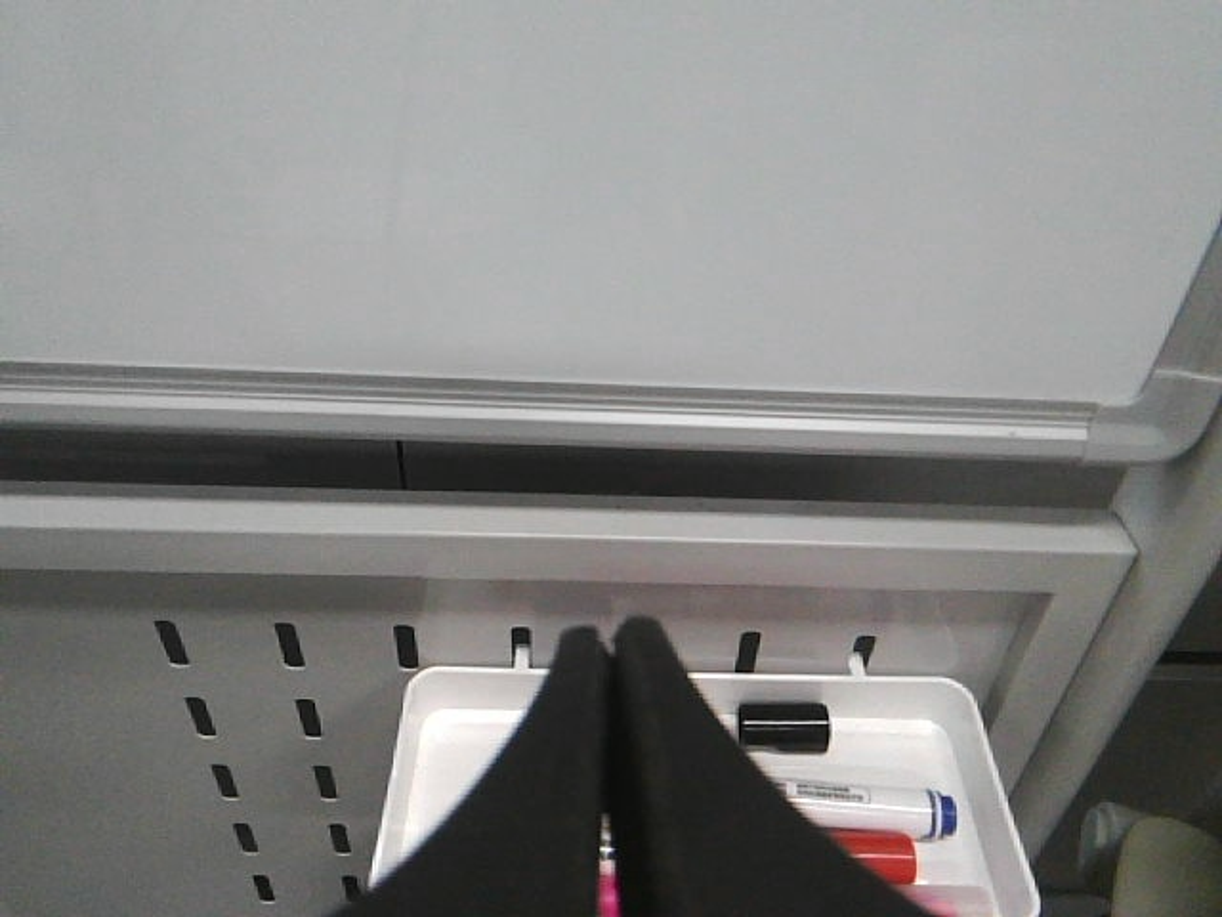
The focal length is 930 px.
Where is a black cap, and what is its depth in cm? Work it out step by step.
Position in the image: (783, 726)
Edge pixels: (737, 727), (829, 727)
Size in the image = 829 − 737 = 92 px
Physical size ≈ 3.2 cm
Distance = focal length × physical size / size in the image = 930 × 3.2 / 92 = 32.3 cm
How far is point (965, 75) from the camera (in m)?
0.21
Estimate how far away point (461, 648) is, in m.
0.32
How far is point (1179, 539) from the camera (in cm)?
29.1
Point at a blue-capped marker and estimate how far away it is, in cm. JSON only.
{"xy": [869, 797], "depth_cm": 30.8}
